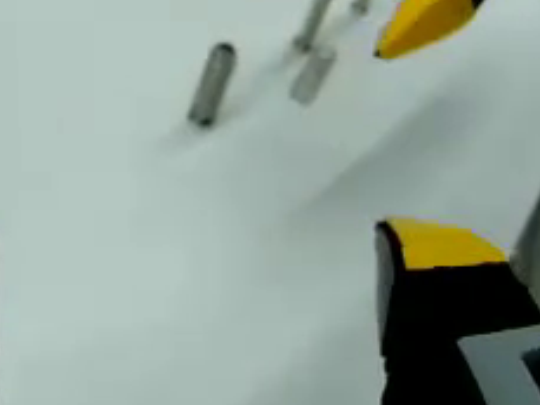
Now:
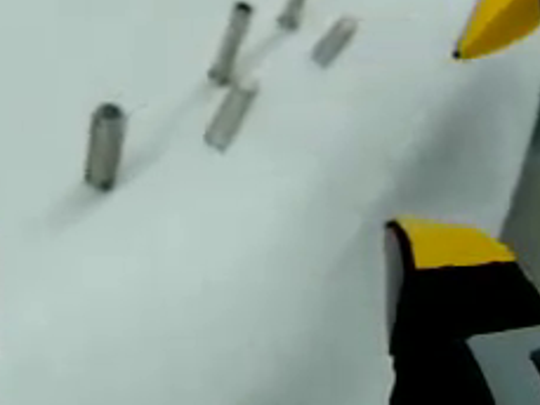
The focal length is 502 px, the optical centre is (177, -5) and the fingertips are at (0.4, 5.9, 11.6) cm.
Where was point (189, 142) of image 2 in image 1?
[277, 96]
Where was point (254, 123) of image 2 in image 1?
[330, 86]
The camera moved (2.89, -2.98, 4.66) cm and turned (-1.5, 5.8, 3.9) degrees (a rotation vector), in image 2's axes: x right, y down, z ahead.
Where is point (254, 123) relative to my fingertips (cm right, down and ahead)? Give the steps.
In image 1: (330, 86)
Lens distortion: small
With the camera's turn undone = (330, 86) rotated by (1.5, -5.8, -3.9) degrees = (281, 62)
Parallax in y = 62 - 123 = -61 px
Pixels from centre = 62 - (-5) = 67 px
Depth = (focal length · move down - pixels from centre · move ahead) / parallax = (502 · (-2.98) - 67 · 4.66) / (-61) = (-1495.96 - 312.22) / (-61) = -1808.18 / (-61) = 29.6 cm
Right of the camera ≈ 4.7 cm
Down from the camera ≈ 7.8 cm
From the fingertips = (right, down, depth) - fingertips = (4.7, 7.8, 29.6) - (0.4, 5.9, 11.6) = (4.3, 1.9, 18.0) cm
Would closing now pinch that exact spot? no
